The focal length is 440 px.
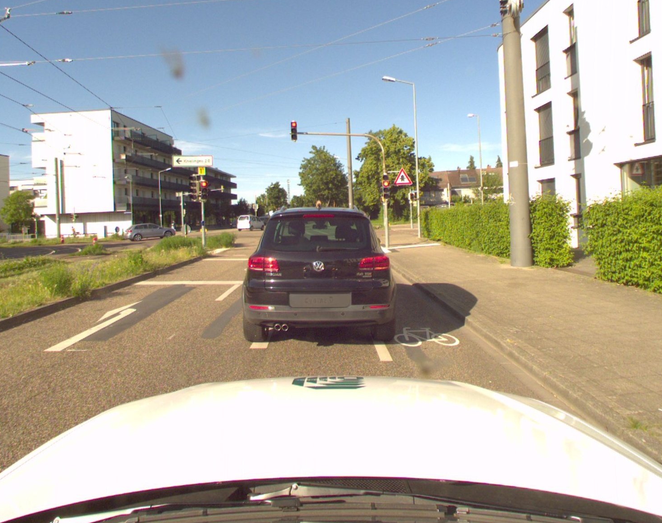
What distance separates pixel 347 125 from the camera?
5044 cm

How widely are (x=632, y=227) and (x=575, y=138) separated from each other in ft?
29.1

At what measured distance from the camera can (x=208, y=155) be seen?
62.8 feet

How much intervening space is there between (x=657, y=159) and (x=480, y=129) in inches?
735

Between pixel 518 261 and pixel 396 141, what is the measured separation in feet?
134

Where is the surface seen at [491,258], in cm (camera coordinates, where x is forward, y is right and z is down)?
(1276, 459, -12)

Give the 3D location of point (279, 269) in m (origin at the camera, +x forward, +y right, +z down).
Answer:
(4.85, -0.58, 0.07)

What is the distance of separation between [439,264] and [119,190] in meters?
56.1

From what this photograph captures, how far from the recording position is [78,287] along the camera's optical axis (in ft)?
26.9

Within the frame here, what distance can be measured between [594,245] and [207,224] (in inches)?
2842

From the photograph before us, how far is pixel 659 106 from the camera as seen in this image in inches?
431

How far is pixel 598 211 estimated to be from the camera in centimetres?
818

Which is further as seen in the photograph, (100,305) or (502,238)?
(502,238)

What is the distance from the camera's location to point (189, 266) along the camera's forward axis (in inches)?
533

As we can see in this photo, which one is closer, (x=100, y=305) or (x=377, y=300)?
(x=377, y=300)

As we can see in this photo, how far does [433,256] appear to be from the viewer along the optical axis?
47.1 ft

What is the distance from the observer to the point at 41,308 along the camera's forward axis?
7056 mm

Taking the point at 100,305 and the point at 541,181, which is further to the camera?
the point at 541,181

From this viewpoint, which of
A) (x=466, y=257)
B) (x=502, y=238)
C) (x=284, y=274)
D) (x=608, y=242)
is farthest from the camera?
(x=466, y=257)

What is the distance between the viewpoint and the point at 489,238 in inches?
539

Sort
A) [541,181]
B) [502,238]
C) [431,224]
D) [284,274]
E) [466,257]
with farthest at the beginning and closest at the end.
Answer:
[431,224] → [541,181] → [466,257] → [502,238] → [284,274]

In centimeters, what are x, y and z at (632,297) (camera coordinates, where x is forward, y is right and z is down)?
(683, 455, 51)

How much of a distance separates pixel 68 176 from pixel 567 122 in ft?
194
